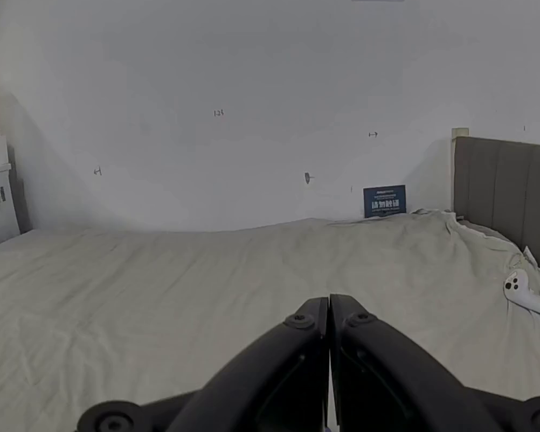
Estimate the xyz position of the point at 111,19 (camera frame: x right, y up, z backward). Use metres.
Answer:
(-0.778, 0.835, -1.105)

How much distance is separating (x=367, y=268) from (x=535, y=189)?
0.476m

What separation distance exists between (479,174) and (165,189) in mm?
1223

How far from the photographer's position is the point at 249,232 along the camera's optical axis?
46.35 inches

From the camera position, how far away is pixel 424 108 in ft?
3.514

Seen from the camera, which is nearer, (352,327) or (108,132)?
(352,327)

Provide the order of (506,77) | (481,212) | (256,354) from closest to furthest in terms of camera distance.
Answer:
(256,354) < (481,212) < (506,77)

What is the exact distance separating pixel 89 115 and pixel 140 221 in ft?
1.790

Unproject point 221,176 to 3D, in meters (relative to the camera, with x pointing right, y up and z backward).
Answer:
(-0.202, 0.158, -1.248)

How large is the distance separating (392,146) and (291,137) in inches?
16.07

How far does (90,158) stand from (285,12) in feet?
3.604

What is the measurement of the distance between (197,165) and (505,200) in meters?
1.122

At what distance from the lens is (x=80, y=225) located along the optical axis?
1388 mm

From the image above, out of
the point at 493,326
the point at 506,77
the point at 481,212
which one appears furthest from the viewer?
the point at 506,77

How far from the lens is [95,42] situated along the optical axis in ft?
3.756

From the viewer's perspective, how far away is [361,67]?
1059 millimetres

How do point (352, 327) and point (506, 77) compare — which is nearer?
point (352, 327)

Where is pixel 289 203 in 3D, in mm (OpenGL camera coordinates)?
(79, 50, -1248)

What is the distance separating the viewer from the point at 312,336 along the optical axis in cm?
8.5

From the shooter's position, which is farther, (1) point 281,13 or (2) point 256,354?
(1) point 281,13

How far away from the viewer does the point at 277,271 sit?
32.92 inches

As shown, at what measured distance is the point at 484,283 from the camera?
0.557 metres

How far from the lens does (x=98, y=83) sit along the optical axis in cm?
120.0
